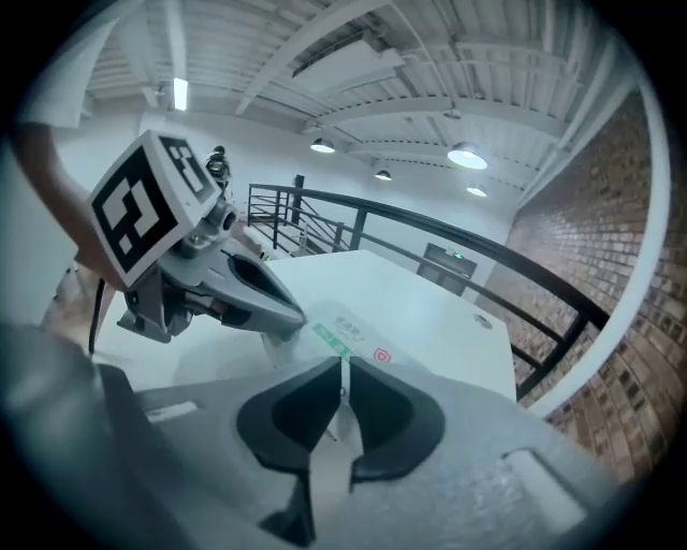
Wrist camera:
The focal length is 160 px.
Measured from the camera, the point at [352, 268] is 0.50 metres away.
Looking through the camera, the point at [279, 173] is about 4.01 metres away.
Of the point at [209, 276] and the point at [449, 194], the lower depth value goes to the point at [209, 276].
The point at [379, 150] is more remote from the camera than the point at [417, 307] by 3.96 metres.
